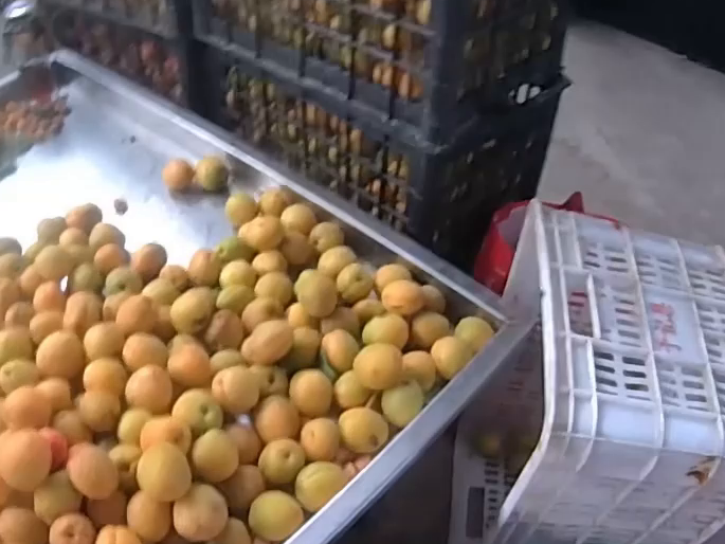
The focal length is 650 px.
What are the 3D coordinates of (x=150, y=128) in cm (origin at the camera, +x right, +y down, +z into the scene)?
(-34.3, -24.4, 102.2)

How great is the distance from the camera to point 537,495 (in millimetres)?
621

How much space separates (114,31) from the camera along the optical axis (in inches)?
43.02

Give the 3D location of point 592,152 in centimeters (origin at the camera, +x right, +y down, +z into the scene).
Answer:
(67.8, -36.2, 181.6)

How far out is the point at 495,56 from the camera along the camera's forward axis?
30.57 inches

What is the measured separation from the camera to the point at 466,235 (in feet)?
3.256

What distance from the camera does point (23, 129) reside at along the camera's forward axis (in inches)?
39.82

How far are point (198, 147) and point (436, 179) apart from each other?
367 millimetres

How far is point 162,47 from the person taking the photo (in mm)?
1037

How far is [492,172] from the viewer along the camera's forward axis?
950 millimetres

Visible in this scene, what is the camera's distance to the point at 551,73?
949 millimetres

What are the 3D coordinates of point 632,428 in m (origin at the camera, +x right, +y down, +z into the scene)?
(0.257, 0.139, 0.564)

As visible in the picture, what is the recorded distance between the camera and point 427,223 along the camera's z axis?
88.5 centimetres
